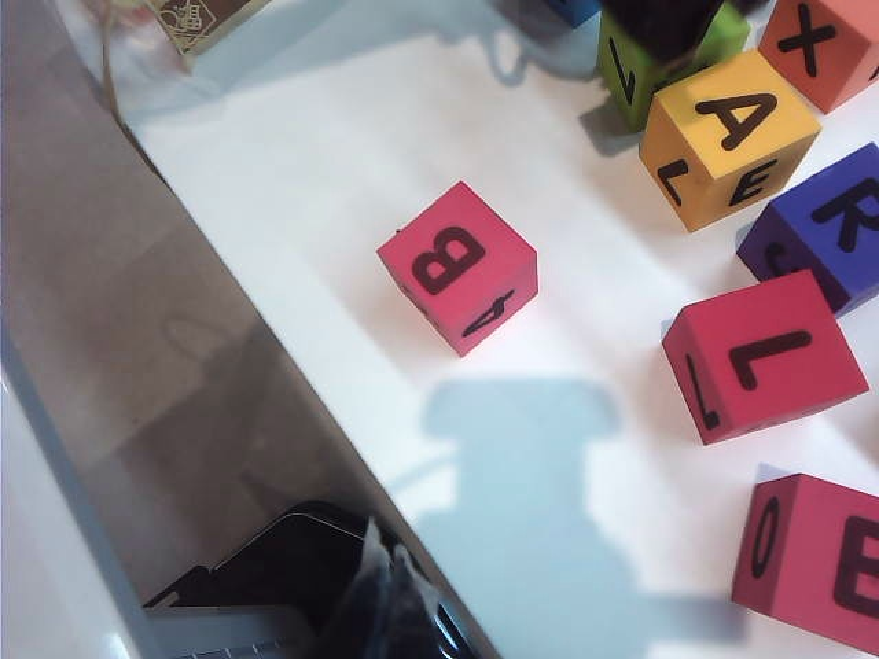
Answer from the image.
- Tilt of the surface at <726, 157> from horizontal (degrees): 2°
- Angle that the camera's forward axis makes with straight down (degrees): 20°
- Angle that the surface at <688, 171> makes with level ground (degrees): 90°
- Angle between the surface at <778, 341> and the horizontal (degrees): 0°
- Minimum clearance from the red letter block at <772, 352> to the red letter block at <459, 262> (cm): 6 centimeters
